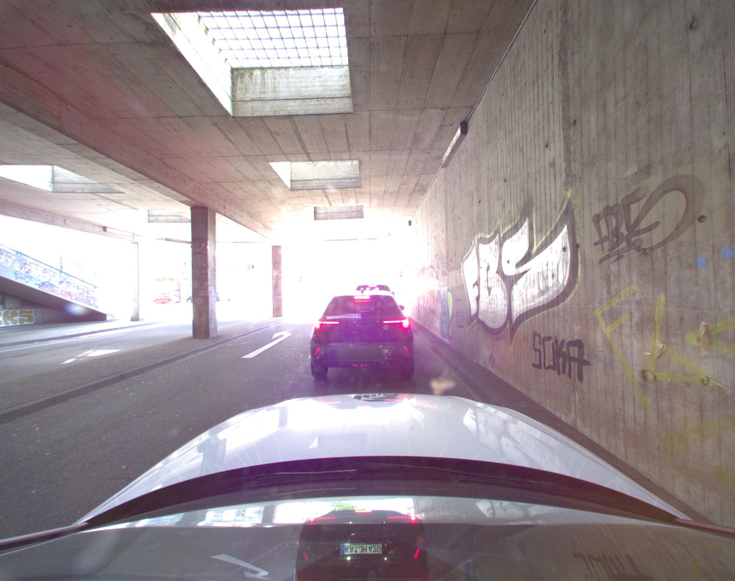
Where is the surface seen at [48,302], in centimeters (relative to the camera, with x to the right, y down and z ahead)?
(-1625, 67, 1376)

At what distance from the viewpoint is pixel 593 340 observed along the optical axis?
255 centimetres

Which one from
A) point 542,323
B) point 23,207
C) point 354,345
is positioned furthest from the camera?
point 23,207

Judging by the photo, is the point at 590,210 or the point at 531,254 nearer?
the point at 590,210

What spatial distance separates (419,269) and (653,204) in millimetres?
9527

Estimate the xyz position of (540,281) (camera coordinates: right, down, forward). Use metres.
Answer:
(2.04, -0.09, 3.35)

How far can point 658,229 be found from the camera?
1968 mm

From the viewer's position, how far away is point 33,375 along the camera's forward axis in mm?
5113

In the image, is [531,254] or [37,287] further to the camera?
[37,287]

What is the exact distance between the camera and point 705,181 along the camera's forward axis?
5.53 ft

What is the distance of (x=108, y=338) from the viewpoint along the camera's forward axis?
9.97m

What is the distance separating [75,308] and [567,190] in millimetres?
21275

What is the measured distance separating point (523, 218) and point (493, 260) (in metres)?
1.03

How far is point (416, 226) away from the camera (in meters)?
12.1

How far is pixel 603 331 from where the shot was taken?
8.01ft

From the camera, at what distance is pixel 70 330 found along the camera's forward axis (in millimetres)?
11973

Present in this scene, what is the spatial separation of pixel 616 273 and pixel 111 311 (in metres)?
21.8

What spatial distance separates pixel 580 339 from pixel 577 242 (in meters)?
0.94

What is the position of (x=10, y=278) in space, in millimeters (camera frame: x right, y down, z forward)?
(-15076, -430, 11440)

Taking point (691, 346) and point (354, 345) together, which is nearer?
point (691, 346)

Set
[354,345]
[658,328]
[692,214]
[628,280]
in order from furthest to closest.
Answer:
[354,345], [628,280], [658,328], [692,214]

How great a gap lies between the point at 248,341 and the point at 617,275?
870cm

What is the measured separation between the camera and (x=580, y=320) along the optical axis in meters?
2.70
